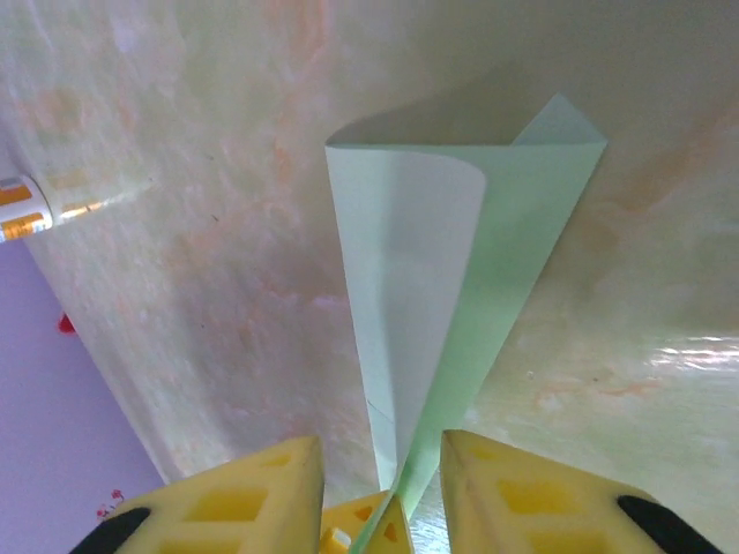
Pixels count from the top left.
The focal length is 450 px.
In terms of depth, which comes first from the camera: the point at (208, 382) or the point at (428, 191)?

point at (428, 191)

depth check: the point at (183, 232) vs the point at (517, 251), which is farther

point at (183, 232)

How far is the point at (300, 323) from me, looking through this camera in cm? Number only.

20.1

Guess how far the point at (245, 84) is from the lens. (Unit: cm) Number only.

15.8

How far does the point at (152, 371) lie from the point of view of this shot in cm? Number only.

40.2

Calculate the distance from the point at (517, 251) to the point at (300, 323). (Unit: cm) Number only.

11.5

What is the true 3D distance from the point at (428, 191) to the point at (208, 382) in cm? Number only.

25.4

